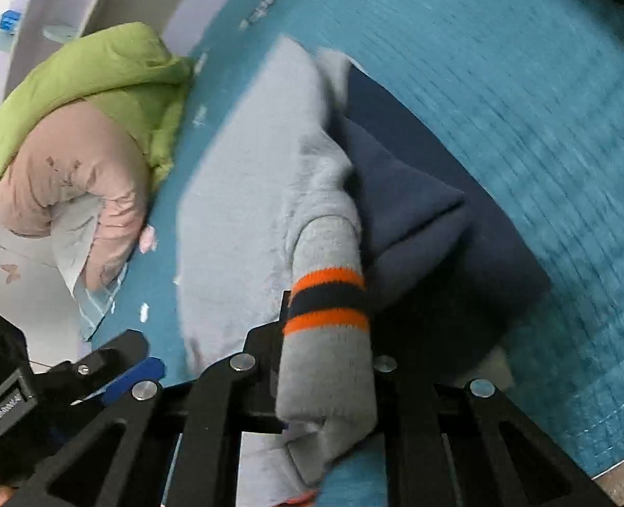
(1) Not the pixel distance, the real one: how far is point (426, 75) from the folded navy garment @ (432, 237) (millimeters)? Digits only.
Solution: 117
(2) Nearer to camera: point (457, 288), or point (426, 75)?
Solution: point (457, 288)
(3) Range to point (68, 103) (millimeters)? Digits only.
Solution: 462
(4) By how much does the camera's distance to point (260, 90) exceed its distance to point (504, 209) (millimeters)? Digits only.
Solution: 97
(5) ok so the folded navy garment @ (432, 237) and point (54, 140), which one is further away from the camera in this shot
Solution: point (54, 140)
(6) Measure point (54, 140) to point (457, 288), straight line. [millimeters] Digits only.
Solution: 692
